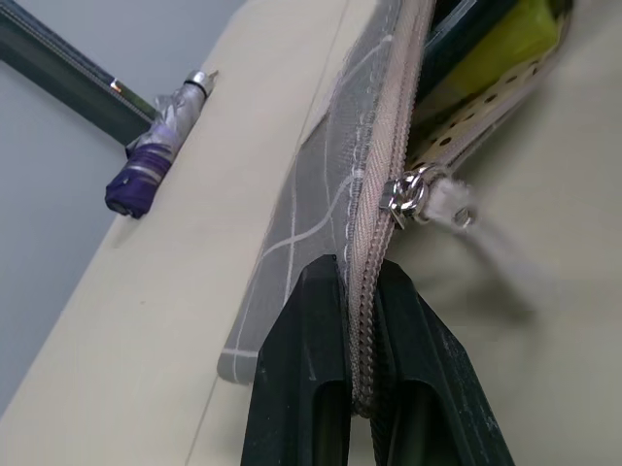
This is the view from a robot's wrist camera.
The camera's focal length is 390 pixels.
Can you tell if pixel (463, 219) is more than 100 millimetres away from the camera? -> no
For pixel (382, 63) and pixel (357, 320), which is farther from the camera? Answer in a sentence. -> Of pixel (382, 63) and pixel (357, 320), the more distant from the viewpoint is pixel (382, 63).
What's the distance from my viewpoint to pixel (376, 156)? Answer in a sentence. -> The camera is separated from pixel (376, 156) by 81 millimetres.
